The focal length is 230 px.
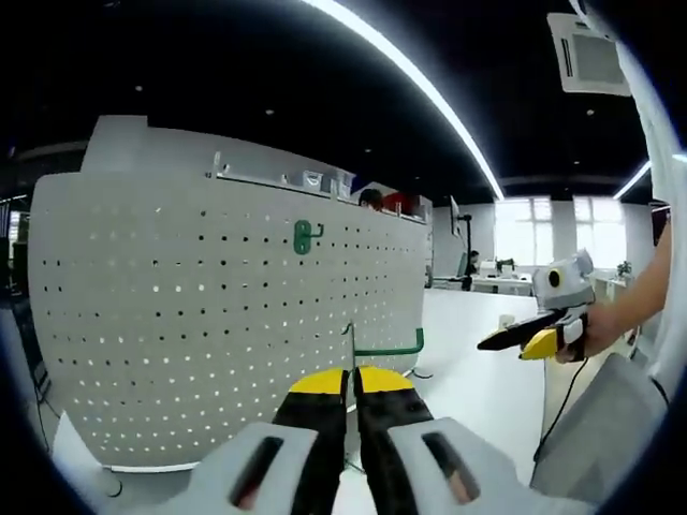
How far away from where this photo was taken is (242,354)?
0.232m

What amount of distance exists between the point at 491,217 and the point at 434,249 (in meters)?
1.800

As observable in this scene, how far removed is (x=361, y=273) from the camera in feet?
1.214

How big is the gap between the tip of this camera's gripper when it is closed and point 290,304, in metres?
0.170

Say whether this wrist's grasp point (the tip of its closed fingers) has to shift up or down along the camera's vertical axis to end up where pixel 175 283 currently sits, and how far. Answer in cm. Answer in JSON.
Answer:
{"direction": "up", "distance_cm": 2.9}

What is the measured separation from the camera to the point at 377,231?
39.5 cm

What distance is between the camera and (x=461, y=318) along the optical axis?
1.012 meters

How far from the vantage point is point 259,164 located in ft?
8.785

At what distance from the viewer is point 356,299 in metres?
0.366

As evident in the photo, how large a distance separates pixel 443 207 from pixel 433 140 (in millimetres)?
2653

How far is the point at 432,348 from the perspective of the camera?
0.670m

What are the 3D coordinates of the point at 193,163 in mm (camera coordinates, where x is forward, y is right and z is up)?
(2046, -1809, 1169)

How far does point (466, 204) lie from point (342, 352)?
6.107 meters

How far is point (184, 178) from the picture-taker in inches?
7.02

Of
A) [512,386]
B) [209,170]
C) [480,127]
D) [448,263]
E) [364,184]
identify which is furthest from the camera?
[448,263]

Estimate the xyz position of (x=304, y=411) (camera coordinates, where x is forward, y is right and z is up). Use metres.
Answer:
(0.067, -0.015, -0.053)

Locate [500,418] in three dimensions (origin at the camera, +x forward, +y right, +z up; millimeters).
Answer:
(273, 288, -293)

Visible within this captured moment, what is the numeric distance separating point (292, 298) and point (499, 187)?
17.738ft

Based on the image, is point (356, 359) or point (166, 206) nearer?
point (166, 206)

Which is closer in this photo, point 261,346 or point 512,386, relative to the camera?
point 261,346

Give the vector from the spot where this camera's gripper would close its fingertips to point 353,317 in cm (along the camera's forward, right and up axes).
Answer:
(23.8, 1.3, -3.8)

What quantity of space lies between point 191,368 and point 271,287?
0.140m

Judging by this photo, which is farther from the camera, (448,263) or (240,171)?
(448,263)

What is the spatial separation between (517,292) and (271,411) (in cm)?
368.8

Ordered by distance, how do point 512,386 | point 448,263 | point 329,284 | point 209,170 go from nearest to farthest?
1. point 329,284
2. point 512,386
3. point 209,170
4. point 448,263

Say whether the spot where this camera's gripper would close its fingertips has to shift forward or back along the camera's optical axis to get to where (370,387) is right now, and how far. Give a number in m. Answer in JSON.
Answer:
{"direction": "back", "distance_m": 0.044}

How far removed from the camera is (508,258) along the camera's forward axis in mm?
4559
